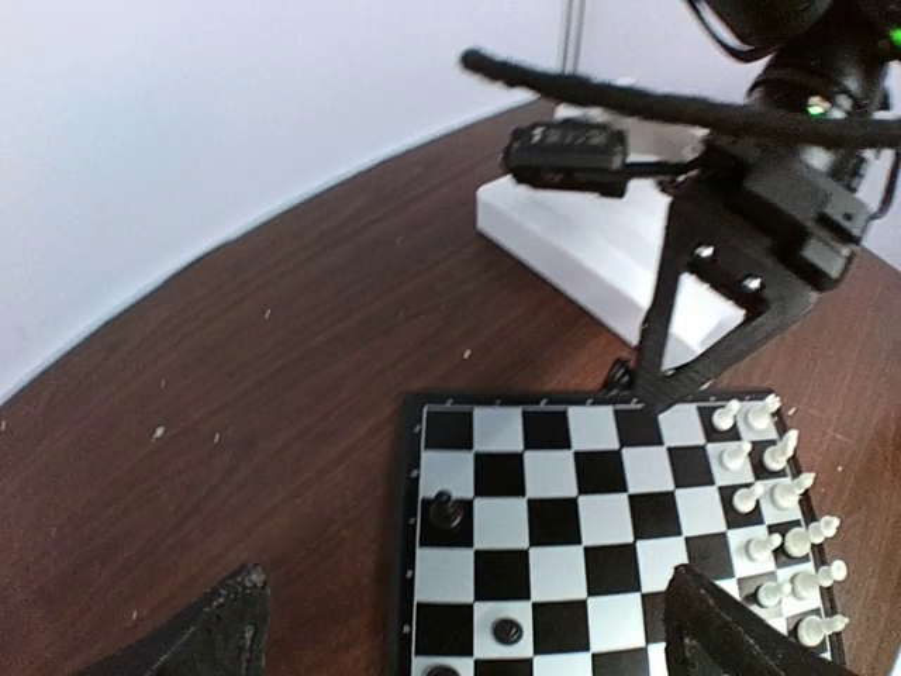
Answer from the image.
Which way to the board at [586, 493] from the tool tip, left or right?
Right.
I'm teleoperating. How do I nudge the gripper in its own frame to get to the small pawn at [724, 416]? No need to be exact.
Right by 7 inches; down by 3 inches; forward by 7 inches.
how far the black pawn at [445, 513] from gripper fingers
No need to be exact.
7 inches.
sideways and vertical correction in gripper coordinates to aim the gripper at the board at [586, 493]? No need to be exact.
Right by 3 inches; down by 4 inches.
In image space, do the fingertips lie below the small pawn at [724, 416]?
Yes.
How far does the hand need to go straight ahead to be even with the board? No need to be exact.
6 inches.
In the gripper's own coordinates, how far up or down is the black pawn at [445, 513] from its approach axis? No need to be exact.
Down by 4 inches.
